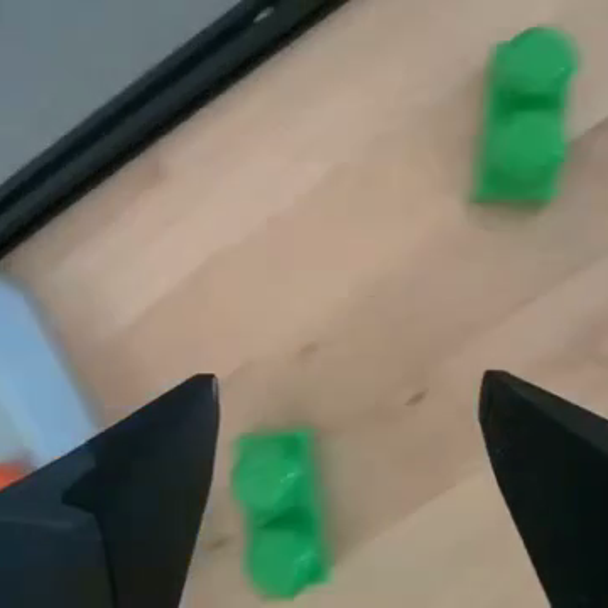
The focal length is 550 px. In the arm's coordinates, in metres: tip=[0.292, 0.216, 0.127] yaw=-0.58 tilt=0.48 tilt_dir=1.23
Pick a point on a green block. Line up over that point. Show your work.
Green block: pixel (277, 480)
Going straight down, the gripper lands at: (360, 387)
Offset right in the picture ≈ -0.031 m
Offset up in the picture ≈ -0.035 m
Picture right, in the arm's axes = (cos(yaw), sin(yaw)) = (cos(-0.58), sin(-0.58)) = (0.836, -0.548)
Picture up, in the arm's axes = (-sin(yaw), cos(yaw)) = (0.548, 0.836)
Move = offset right × picture right + offset up × picture up = -0.031 × (0.836, -0.548) + (-0.035) × (0.548, 0.836) = (-0.045, -0.012) m
Goal = tip + move = (0.292, 0.216) + (-0.045, -0.012) = (0.247, 0.204) m
Distance to move = √((-0.045)² + (-0.012)²) = 0.047 m
Lined up already (within 0.02 m)? 0.047 ≥ 0.02, so no
